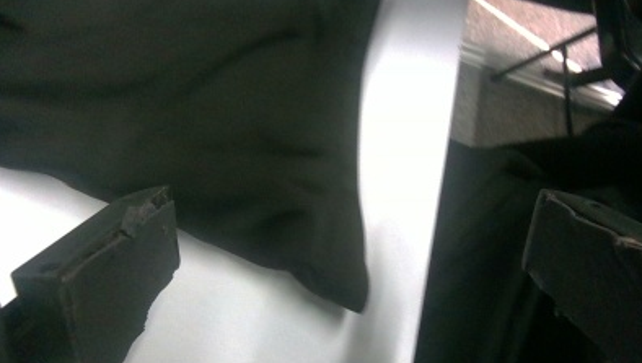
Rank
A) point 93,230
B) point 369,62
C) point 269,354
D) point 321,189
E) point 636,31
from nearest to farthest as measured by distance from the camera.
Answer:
point 93,230 → point 269,354 → point 321,189 → point 369,62 → point 636,31

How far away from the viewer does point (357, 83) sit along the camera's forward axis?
0.650 feet

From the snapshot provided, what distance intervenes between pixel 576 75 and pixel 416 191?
120.1cm

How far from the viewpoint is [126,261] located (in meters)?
0.068

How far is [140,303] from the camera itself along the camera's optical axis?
0.236ft

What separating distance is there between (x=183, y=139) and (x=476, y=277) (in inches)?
6.43

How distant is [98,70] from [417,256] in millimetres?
174

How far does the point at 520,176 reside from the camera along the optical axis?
253 millimetres

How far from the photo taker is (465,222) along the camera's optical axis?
0.221 meters

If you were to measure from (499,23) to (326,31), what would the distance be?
4.162ft

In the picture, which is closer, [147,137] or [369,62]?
[147,137]

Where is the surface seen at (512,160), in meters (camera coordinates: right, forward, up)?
(0.138, 0.255, 0.015)

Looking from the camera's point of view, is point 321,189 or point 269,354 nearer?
point 269,354

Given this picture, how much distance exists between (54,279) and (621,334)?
95mm

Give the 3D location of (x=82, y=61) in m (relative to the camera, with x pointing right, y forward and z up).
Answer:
(-0.116, 0.170, 0.058)

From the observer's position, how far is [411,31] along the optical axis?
0.229 meters

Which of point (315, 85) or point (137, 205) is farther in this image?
point (315, 85)

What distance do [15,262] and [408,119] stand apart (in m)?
0.189

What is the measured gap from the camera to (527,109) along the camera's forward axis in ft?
3.469

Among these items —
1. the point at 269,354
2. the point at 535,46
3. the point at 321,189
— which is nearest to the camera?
the point at 269,354

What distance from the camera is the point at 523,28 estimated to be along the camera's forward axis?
3.999ft

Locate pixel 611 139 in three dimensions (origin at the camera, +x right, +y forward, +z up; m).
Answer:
(0.196, 0.238, 0.028)

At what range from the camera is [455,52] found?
8.93 inches
